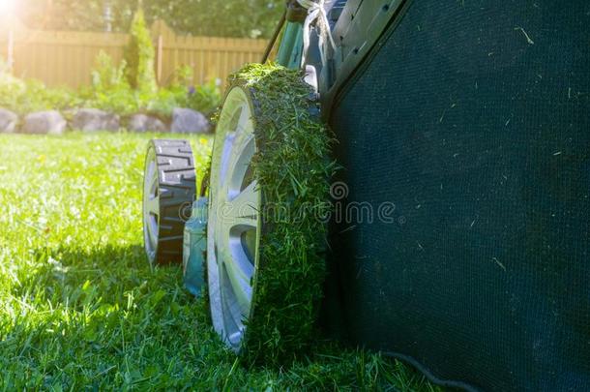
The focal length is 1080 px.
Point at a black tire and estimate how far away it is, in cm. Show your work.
Pixel: (167, 198)
Edges: (162, 263), (171, 140)
Span in the image = sqrt((171 - 162)**2 + (263 - 140)**2) = 123 px
True span ~ 17.5 cm
Depth = focal length * true span / span in the image = 1080 * 17.5 / 123 = 153.7 cm
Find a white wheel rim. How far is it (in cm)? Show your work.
Pixel: (232, 220)
Edges: (230, 346), (236, 88)
Span in the image = sqrt((236 - 230)**2 + (346 - 88)**2) = 258 px
True span ~ 28.5 cm
Depth = focal length * true span / span in the image = 1080 * 28.5 / 258 = 119.3 cm
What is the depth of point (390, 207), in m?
1.069
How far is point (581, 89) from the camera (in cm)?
90.6
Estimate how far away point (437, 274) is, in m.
1.011
